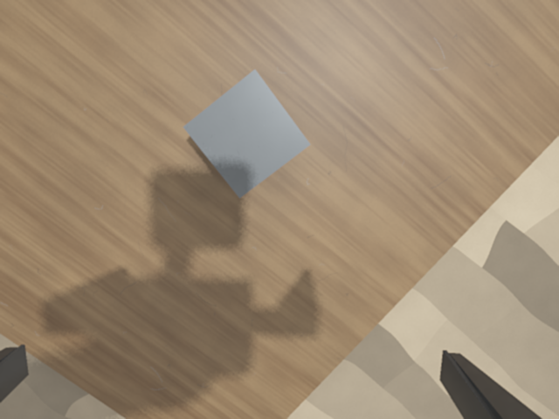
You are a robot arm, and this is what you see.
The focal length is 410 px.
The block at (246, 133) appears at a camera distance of 0.199 m.
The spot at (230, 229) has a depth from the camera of 0.254 m.
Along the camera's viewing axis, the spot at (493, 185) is 0.250 m out.
